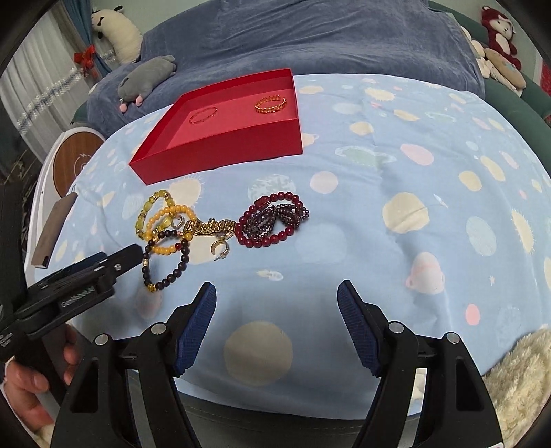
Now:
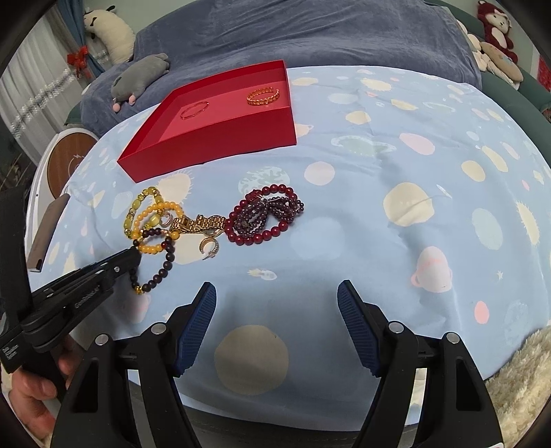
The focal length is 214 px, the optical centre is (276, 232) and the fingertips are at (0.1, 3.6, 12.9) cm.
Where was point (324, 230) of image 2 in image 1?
[327, 236]
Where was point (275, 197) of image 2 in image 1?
[282, 204]
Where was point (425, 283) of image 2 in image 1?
[418, 285]
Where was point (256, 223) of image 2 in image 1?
[264, 228]
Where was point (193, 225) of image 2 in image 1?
[204, 228]
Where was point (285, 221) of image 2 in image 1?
[291, 226]
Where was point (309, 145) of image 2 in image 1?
[314, 155]
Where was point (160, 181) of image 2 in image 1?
[171, 185]
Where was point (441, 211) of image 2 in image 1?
[436, 219]
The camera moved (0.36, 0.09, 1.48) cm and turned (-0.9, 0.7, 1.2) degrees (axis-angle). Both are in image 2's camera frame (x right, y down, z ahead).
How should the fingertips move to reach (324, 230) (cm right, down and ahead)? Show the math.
Same point in image 1: (327, 236)
Lens distortion: small
With the camera's turn undone = (327, 236) rotated by (0.9, -0.7, -1.2) degrees = (324, 232)
Parallax in y = 232 − 230 = 2 px, too small to triangulate
Depth ≈ 16.5 cm
Right of the camera = (x − centre x) × depth / focal length = (324 − 276) × 16.5 / 214 = 3.7 cm
Down from the camera = (y − centre y) × depth / focal length = (230 − 232) × 16.5 / 214 = -0.2 cm
Offset = (right, down, depth) − fingertips = (3.7, -0.2, 16.5) − (0.1, 3.6, 12.9) = (3.6, -3.8, 3.6) cm
Between the fingers? no
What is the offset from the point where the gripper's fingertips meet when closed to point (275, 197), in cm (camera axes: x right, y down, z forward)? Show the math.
Same point in image 1: (282, 204)
Lens distortion: small
With the camera's turn undone = (282, 204) rotated by (0.9, -0.7, -1.2) degrees = (279, 200)
Parallax in x = 279 − 275 = 4 px, too small to triangulate
Depth ≈ 18.5 cm
Right of the camera = (x − centre x) × depth / focal length = (275 − 276) × 18.5 / 214 = -0.1 cm
Down from the camera = (y − centre y) × depth / focal length = (197 − 232) × 18.5 / 214 = -3.0 cm
Offset = (right, down, depth) − fingertips = (-0.1, -3.0, 18.5) − (0.1, 3.6, 12.9) = (-0.2, -6.6, 5.6) cm
Between the fingers? no
